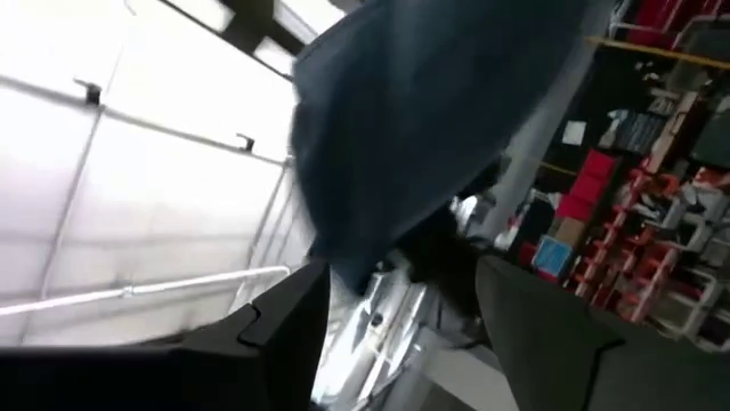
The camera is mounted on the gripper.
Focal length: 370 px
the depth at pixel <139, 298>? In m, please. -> 2.195 m, roughly.
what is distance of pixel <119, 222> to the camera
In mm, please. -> The camera is 1903 mm from pixel <119, 222>.
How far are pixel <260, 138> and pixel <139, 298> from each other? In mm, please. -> Roughly 1223 mm.
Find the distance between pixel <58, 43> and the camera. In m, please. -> Its depth is about 1.383 m.
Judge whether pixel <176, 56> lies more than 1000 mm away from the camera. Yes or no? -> Yes
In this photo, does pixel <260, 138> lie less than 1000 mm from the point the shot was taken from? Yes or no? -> No
